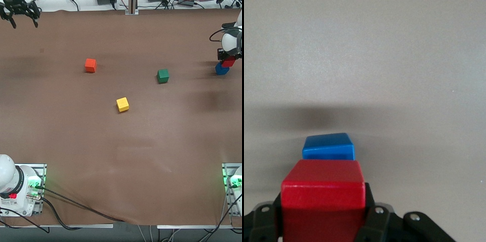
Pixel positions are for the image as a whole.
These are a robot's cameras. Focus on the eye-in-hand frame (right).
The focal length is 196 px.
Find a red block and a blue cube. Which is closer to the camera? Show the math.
Red block: pixel (324, 193), depth ≈ 12.1 cm
Blue cube: pixel (329, 146), depth ≈ 19.0 cm
Comparison: 12.1 < 19.0
Closer to the camera: red block
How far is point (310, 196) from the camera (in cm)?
12.0
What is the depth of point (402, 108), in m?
0.235
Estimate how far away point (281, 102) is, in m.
0.220
